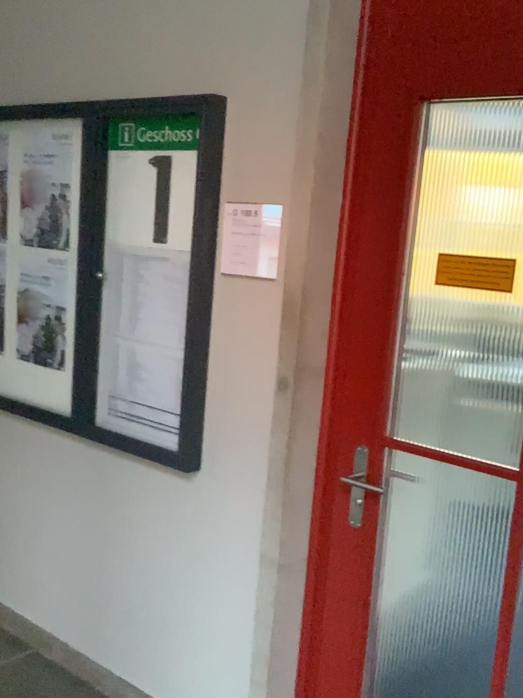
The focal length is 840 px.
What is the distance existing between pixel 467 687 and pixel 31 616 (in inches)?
70.0

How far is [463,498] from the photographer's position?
84.0 inches

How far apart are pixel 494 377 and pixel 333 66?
909mm

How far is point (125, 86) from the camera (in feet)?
8.85

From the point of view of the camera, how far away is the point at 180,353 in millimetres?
2605

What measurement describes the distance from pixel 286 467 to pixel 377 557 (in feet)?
1.14

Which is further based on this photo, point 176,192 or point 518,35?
point 176,192

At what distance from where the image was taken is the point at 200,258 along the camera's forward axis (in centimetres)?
252

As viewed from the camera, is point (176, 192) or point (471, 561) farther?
point (176, 192)

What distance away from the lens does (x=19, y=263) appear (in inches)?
123

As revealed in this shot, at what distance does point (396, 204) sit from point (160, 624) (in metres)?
1.56

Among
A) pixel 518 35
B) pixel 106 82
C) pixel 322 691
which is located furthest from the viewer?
pixel 106 82

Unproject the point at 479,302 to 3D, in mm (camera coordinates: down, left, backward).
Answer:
(-113, -526, -2052)

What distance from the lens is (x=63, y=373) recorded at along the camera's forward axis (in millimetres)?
2993

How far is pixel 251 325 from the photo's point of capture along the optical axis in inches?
95.8

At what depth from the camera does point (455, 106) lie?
207cm

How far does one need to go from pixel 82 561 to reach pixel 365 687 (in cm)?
115

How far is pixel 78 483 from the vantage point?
9.83 ft

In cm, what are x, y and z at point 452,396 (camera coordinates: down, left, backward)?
(12, -48, -214)

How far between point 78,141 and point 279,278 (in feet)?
3.28

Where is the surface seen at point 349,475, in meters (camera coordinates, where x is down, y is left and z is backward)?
(0.34, -0.24, -2.27)

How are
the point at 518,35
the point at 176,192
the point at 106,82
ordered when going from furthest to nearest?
the point at 106,82 → the point at 176,192 → the point at 518,35

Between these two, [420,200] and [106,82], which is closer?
[420,200]
